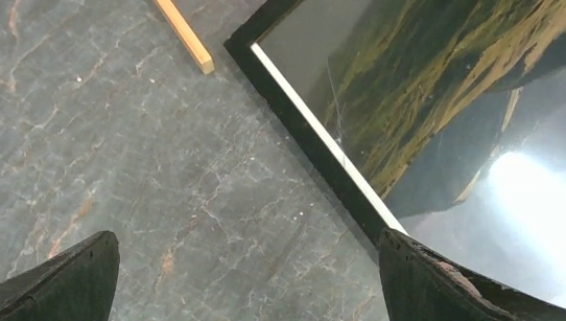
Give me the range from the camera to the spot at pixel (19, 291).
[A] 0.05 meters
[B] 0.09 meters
[B]
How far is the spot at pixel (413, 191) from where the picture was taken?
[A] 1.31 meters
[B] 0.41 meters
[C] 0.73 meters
[B]
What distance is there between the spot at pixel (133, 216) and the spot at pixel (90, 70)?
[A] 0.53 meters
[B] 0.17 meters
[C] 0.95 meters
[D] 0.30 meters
[B]
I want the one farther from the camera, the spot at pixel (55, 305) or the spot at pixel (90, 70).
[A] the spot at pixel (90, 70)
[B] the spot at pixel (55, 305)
[A]
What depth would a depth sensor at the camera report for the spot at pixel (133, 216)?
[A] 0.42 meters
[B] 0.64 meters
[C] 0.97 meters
[A]
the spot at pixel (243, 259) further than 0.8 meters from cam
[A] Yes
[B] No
[B]
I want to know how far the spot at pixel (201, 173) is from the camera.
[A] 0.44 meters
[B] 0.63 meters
[A]
